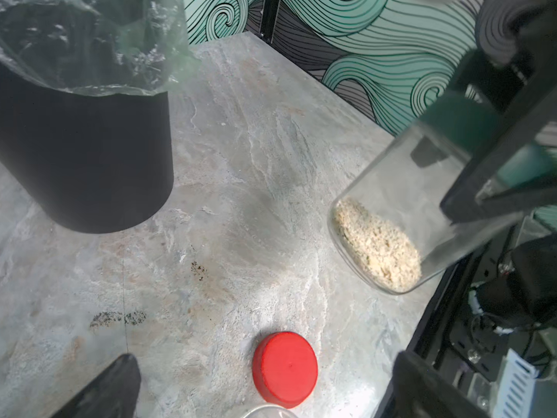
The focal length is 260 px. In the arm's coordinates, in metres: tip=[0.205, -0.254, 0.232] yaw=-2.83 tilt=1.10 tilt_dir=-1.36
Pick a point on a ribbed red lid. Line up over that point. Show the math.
Ribbed red lid: at (284, 359)
Going straight down, the gripper lands at: (224, 394)
Error right in the picture ≈ 0.061 m
Error up in the picture ≈ 0.030 m
Picture right, in the arm's axes = (cos(yaw), sin(yaw)) = (cos(-2.83), sin(-2.83)) = (-0.952, -0.307)
Picture up, in the arm's axes = (-sin(yaw), cos(yaw)) = (0.307, -0.952)
Move = error right · picture right + error up · picture up = 0.061 · (-0.952, -0.307) + 0.030 · (0.307, -0.952) = (-0.049, -0.047) m
Target = tip + move = (0.205, -0.254) + (-0.049, -0.047) = (0.156, -0.301) m
Distance to move = √((-0.049)² + (-0.047)²) = 0.068 m
Already lined up (within 0.02 m)? 0.068 ≥ 0.02, so no
